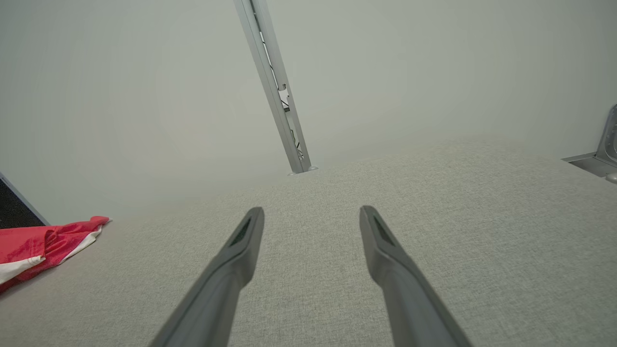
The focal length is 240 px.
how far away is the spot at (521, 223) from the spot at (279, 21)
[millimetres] 652
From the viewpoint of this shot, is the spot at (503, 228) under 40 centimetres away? yes
